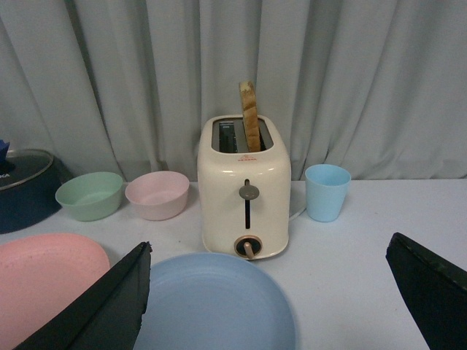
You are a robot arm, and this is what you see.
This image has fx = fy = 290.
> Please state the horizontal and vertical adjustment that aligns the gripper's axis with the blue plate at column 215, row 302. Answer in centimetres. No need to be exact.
3 centimetres left, then 25 centimetres down
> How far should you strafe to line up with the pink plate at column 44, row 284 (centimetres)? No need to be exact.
27 centimetres left
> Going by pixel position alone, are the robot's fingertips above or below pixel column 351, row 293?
above
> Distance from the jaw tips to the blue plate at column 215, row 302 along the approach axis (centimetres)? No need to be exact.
17 centimetres
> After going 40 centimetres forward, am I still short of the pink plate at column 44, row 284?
no
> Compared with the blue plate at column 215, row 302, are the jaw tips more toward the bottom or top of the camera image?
top
